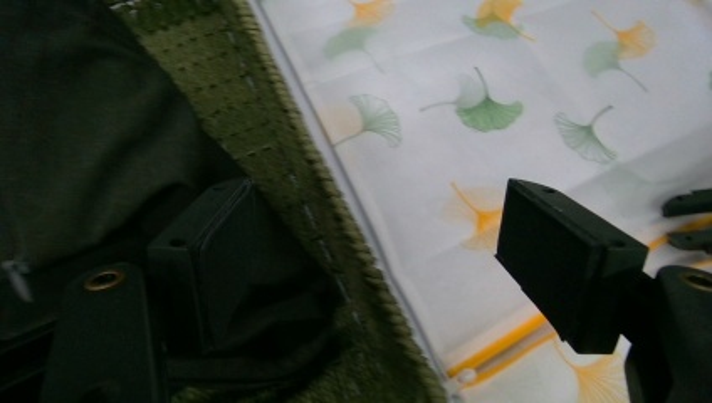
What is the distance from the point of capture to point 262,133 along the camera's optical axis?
0.288 metres

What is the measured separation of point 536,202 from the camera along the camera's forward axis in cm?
8.8

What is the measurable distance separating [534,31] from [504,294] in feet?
0.818

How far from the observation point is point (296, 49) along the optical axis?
0.318 m

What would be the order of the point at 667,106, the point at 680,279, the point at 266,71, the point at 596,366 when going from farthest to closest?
the point at 667,106
the point at 596,366
the point at 266,71
the point at 680,279

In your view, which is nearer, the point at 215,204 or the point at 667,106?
the point at 215,204

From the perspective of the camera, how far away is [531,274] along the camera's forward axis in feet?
0.300

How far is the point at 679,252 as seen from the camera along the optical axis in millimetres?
262

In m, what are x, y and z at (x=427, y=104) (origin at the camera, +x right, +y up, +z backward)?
(0.060, 0.079, -0.301)

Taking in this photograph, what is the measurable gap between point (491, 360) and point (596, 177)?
0.166 m

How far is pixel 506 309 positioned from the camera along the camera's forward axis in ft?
0.792

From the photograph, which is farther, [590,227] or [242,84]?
[242,84]

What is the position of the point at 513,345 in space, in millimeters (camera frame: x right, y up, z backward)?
(102, -93, -233)

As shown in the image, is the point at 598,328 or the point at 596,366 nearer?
the point at 598,328

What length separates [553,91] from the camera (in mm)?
311

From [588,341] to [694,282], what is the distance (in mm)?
22

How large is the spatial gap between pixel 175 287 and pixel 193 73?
0.941 feet

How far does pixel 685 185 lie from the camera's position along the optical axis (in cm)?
28.2

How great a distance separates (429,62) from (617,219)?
19.4 centimetres

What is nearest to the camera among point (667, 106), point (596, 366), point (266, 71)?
point (266, 71)

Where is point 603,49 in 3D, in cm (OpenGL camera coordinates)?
(23.0, 13.9, -33.2)

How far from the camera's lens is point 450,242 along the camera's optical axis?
0.845 feet

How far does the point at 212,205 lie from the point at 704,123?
0.400m
